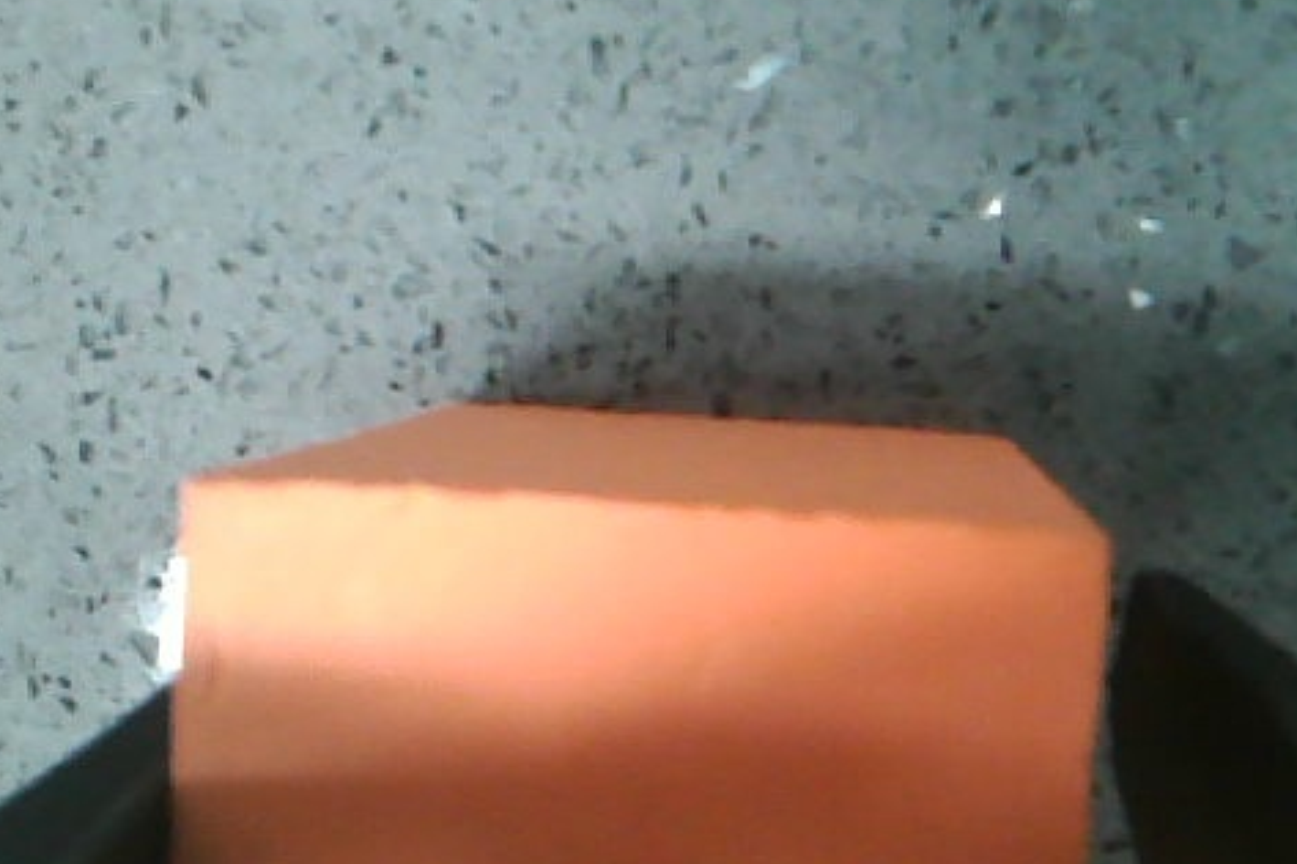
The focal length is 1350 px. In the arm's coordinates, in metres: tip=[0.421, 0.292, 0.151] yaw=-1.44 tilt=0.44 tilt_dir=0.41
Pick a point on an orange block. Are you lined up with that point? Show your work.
Orange block: at (632, 711)
Spot straight below the gripper: (752, 689)
Offset right in the picture ~ -0.003 m
Offset up in the picture ~ 0.006 m
Picture right, in the arm's axes = (cos(yaw), sin(yaw)) = (cos(-1.44), sin(-1.44)) = (0.130, -0.991)
Picture up, in the arm's axes = (-sin(yaw), cos(yaw)) = (0.991, 0.130)
Move = offset right * picture right + offset up * picture up = -0.003 * (0.130, -0.991) + 0.006 * (0.991, 0.130) = (0.006, 0.004) m
Target = tip + move = (0.421, 0.292) + (0.006, 0.004) = (0.427, 0.296) m
Length of the move = sqrt(0.006**2 + 0.004**2) = 0.007 m
Lined up (within 0.02 m)? 0.007 < 0.02, so yes
